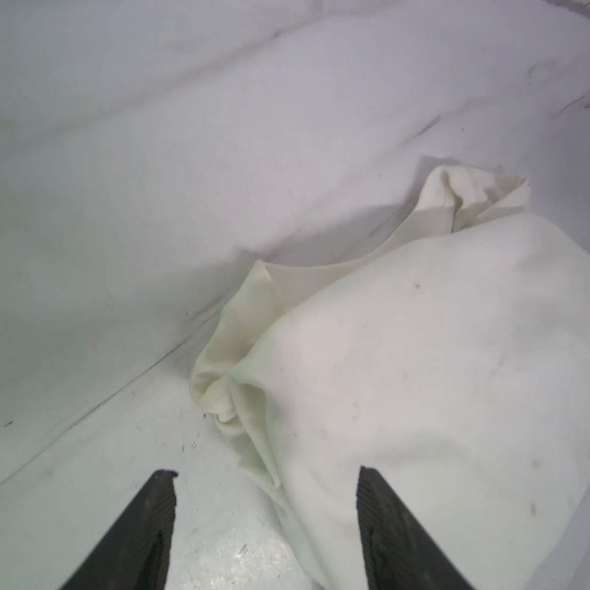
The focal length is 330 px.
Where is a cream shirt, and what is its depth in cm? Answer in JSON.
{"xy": [432, 382], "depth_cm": 18.0}
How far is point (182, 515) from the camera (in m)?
0.14
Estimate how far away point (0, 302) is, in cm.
11.8
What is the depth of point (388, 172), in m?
0.20
